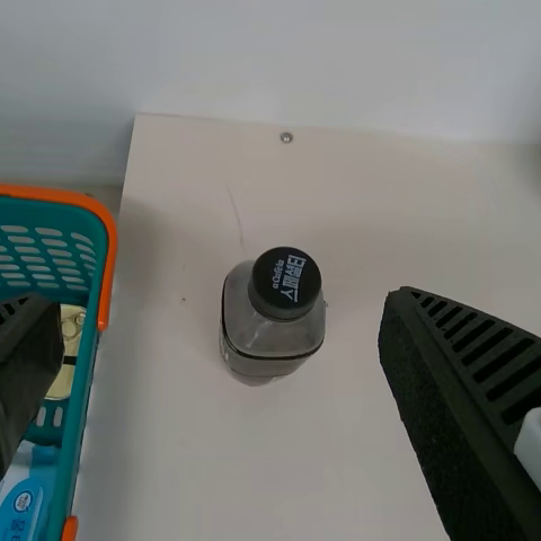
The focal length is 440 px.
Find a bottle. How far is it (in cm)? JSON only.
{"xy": [272, 299], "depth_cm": 23.0}
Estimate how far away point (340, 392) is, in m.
0.38
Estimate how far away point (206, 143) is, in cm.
48.5
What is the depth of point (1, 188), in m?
0.38
